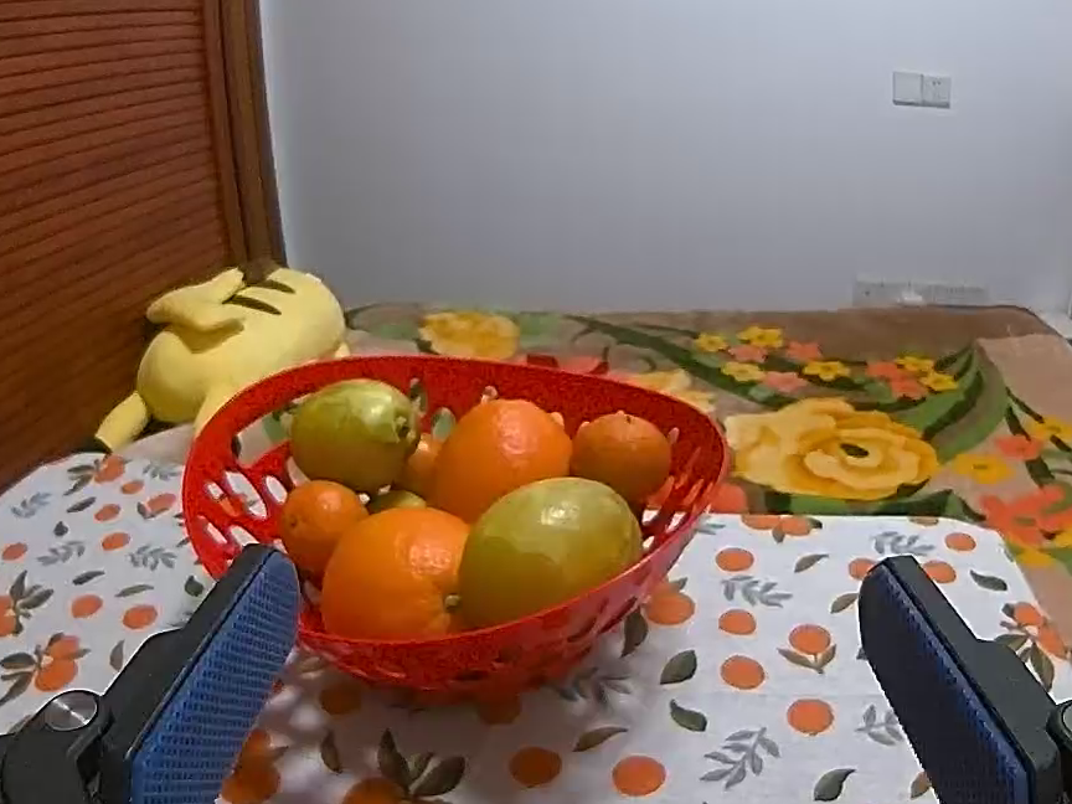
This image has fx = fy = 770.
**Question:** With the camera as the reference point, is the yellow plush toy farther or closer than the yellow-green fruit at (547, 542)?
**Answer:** Farther.

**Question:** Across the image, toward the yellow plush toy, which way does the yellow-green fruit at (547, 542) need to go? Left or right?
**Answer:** Left.

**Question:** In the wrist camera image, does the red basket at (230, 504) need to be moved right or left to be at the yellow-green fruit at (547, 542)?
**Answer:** Right.

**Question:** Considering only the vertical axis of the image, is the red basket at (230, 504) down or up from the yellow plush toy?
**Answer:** Down.

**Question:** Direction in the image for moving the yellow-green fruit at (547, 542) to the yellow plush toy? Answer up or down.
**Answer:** Up.

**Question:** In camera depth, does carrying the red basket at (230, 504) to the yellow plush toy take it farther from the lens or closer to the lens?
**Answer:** Farther.

